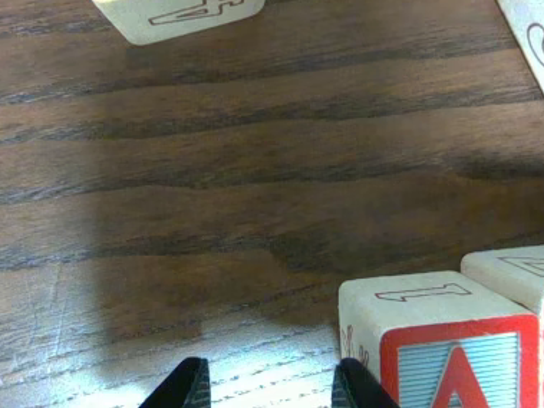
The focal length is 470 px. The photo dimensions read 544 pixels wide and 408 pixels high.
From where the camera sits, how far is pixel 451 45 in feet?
0.345

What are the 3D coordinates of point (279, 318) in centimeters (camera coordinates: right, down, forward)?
(0.2, 2.7, 10.8)

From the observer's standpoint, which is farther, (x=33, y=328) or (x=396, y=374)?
(x=33, y=328)

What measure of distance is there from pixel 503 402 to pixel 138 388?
7.7cm

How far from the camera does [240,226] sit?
10.5 cm

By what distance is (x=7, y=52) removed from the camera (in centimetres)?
9.6

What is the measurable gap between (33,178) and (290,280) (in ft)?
0.199

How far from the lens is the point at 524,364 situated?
0.082 m

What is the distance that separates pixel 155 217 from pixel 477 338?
69mm

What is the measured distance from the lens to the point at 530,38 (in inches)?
3.97

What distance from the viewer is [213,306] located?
107 millimetres

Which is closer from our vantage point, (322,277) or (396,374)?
(396,374)

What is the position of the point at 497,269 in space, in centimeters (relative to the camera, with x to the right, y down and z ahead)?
(4.7, 1.4, 9.7)

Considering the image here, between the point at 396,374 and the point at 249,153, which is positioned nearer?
the point at 396,374

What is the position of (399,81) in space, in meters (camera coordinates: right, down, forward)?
(0.028, -0.027, 0.105)

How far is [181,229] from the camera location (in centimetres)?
10.4

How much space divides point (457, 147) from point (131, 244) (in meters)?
0.077

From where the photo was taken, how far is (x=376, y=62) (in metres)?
0.104

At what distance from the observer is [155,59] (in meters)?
0.099

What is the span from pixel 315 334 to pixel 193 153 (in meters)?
0.051

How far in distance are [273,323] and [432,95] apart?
0.209 feet
